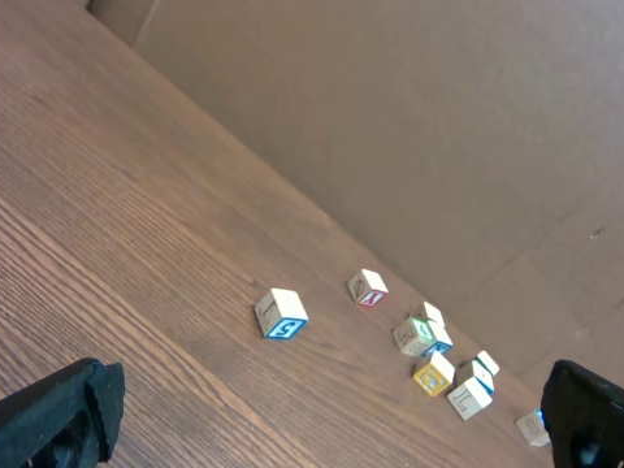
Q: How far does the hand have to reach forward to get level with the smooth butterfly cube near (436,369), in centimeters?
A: The remaining forward travel before the fingers are even with the smooth butterfly cube near (436,369) is 26.6 centimeters.
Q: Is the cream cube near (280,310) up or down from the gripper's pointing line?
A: In the gripper frame, pointing straight at the cream cube near (280,310) requires the gripper to move down.
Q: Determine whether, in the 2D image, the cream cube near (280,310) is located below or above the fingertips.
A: In the 2D image, the cream cube near (280,310) is above the fingertips.
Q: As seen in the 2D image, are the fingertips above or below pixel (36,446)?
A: The fingertips appear above pixel (36,446) in the 2D image.
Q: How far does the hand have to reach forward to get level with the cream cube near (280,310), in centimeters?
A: The remaining forward travel before the fingers are even with the cream cube near (280,310) is 21.3 centimeters.
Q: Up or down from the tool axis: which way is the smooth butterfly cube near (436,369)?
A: In the gripper's frame, pointing straight at the smooth butterfly cube near (436,369) requires the gripper to move down.
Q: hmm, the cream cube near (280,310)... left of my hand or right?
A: Aligning the TCP with the cream cube near (280,310) requires a shift to the left.
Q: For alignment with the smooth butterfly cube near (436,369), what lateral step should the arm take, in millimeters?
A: The sideways correction needed to align the end effector with the smooth butterfly cube near (436,369) is 125 millimeters to the right.
